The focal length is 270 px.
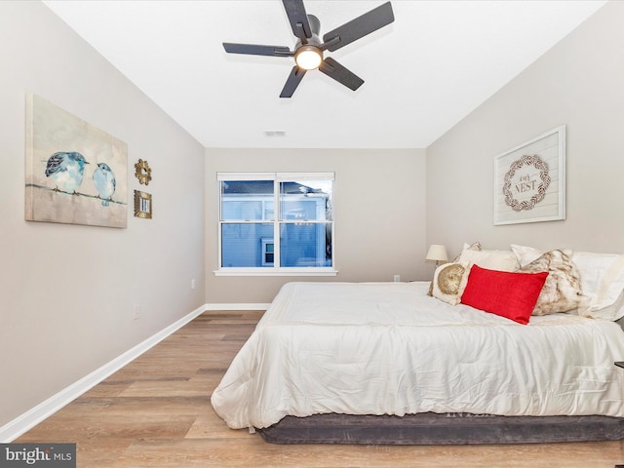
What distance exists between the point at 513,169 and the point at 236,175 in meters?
3.61

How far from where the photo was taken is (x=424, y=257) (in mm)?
4371

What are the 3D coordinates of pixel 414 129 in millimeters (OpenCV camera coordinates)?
(1368, -1394, 3650)

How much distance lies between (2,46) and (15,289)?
4.45ft

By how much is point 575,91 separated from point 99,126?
11.6 feet

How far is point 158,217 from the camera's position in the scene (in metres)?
3.09

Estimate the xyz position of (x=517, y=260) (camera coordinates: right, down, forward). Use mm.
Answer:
(1548, 202, 2070)

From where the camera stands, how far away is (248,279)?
4402mm

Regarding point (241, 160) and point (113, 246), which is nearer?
point (113, 246)

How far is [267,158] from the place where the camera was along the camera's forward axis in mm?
4379

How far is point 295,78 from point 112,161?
5.50 ft

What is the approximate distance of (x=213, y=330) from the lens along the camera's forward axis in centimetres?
343

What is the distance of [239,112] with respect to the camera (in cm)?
318

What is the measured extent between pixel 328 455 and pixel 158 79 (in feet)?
10.5

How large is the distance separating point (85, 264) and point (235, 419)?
5.23 ft

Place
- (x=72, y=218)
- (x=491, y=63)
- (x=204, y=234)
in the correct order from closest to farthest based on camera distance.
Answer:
(x=72, y=218)
(x=491, y=63)
(x=204, y=234)

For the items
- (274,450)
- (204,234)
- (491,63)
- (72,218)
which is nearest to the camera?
(274,450)

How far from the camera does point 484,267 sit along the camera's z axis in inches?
85.7

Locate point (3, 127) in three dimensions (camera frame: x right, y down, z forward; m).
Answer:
(-1.71, -0.59, 1.52)

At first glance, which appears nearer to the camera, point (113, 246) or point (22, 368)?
point (22, 368)

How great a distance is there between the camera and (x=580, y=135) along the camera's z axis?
1.88 meters

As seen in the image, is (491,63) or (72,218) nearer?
(72,218)

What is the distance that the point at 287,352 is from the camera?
149cm
